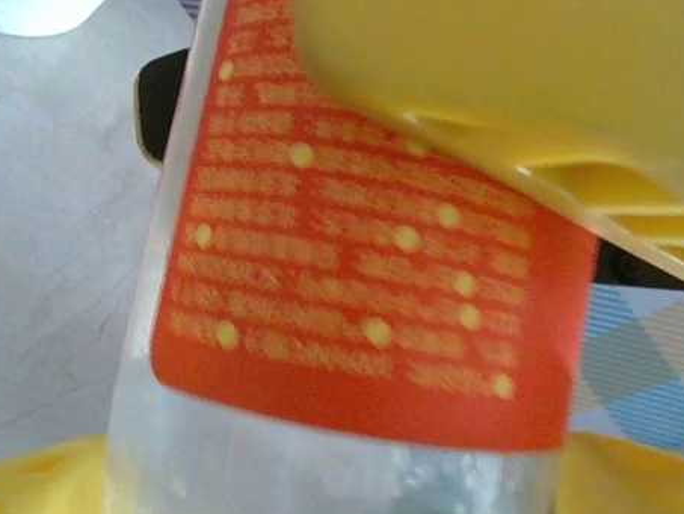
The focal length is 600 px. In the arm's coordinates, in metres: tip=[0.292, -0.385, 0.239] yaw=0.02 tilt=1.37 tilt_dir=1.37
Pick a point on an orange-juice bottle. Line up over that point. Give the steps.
Orange-juice bottle: pixel (345, 392)
Spot straight below the gripper: (339, 466)
Offset right in the picture ≈ -0.023 m
Offset up in the picture ≈ -0.007 m, ignoring height (the point only appears above the landing spot because of the viewpoint)
Picture right, in the arm's axes = (cos(yaw), sin(yaw)) = (cos(0.02), sin(0.02)) = (1.000, 0.020)
Picture up, in the arm's axes = (-sin(yaw), cos(yaw)) = (-0.020, 1.000)
Move = offset right × picture right + offset up × picture up = -0.023 × (1.000, 0.020) + (-0.007) × (-0.020, 1.000) = (-0.023, -0.007) m
Target = tip + move = (0.292, -0.385) + (-0.023, -0.007) = (0.269, -0.392) m
Distance to move = √((-0.023)² + (-0.007)²) = 0.024 m
Lined up before the move (within 0.02 m)? 0.024 ≥ 0.02, so no
